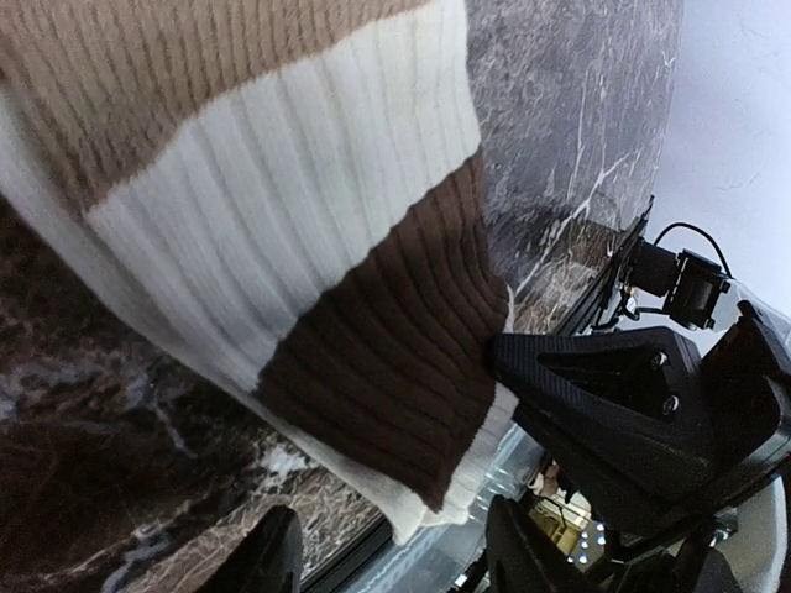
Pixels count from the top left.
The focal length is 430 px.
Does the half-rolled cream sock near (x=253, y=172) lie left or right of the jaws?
Left
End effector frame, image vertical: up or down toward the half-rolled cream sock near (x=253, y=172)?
Up
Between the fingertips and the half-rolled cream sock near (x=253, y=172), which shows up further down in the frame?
The fingertips
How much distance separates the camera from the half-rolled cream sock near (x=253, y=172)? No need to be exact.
6 cm
